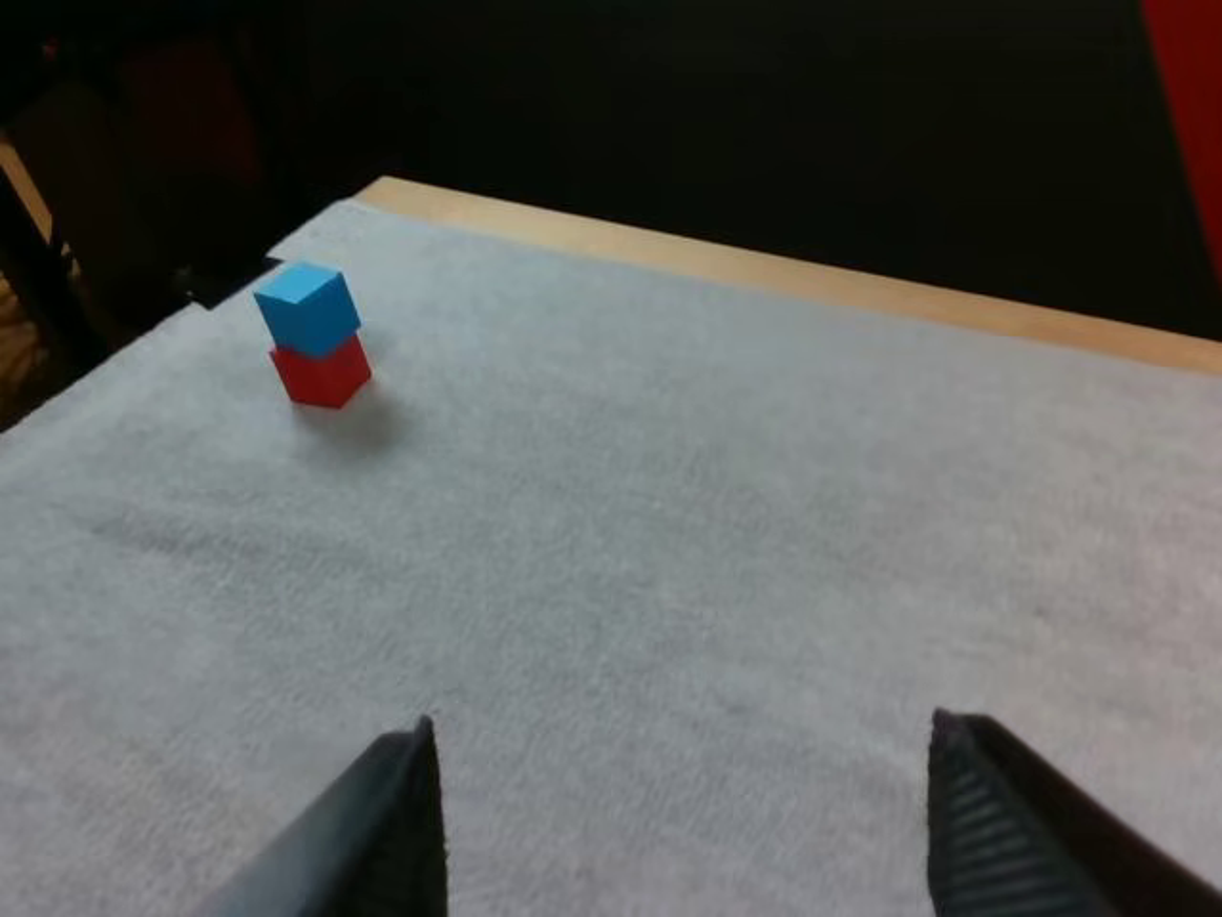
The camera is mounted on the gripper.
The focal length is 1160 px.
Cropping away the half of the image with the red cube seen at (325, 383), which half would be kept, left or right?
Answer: Right.
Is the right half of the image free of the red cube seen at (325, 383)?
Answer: Yes.
